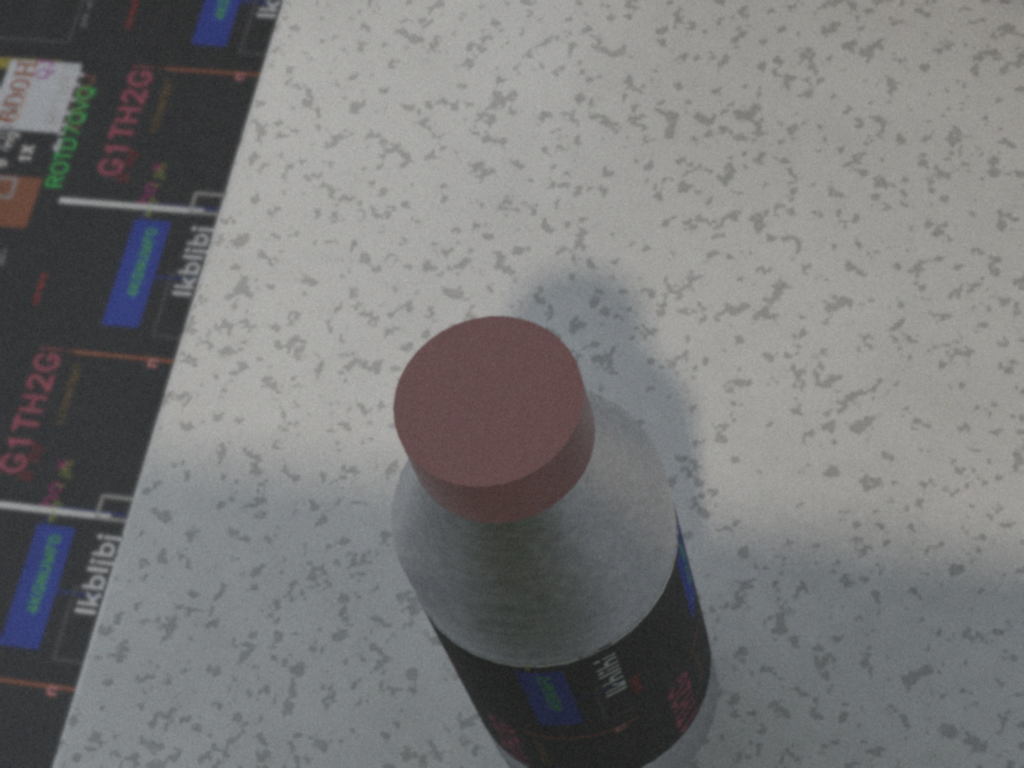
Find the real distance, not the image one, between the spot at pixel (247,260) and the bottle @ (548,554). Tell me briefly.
Close to 18.4 centimeters.
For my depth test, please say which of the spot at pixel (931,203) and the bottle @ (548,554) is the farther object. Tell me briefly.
My answer is the spot at pixel (931,203).
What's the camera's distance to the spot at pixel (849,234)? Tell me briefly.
About 50.6 centimeters.
